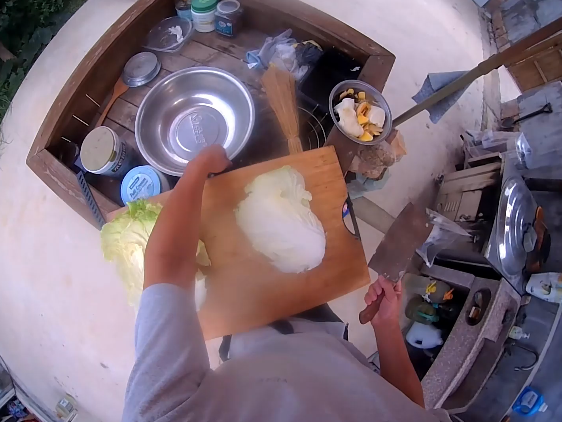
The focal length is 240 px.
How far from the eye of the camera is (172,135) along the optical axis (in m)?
0.723

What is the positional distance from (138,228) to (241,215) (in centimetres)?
22.0

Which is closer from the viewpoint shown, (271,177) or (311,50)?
(271,177)

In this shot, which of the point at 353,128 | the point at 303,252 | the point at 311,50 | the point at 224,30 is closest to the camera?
the point at 303,252

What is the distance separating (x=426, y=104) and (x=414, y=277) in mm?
1219

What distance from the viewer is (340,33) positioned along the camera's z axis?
0.639 meters

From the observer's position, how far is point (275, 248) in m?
0.489

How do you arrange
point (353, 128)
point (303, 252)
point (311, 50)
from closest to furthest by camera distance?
point (303, 252) < point (353, 128) < point (311, 50)

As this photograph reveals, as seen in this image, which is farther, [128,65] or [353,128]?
[128,65]

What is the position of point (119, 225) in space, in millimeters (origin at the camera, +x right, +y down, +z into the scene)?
(-318, 29, 403)

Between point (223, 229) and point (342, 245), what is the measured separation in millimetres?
286

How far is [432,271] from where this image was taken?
154.9 cm

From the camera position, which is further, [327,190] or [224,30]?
[224,30]

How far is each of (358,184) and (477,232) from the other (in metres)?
0.801

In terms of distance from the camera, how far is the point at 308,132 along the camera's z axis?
0.746 meters

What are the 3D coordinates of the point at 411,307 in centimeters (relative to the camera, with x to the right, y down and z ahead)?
(106.8, 81.0, 169.3)

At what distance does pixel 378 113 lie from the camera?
58.2cm

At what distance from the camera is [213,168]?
0.481m

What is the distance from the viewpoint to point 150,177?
56.3cm

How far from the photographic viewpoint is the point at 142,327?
0.219m

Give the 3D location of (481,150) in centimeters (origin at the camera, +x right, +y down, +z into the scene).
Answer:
(167.1, -50.3, 148.5)

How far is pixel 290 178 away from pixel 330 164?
0.130 m

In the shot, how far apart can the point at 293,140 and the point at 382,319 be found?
20.78 inches
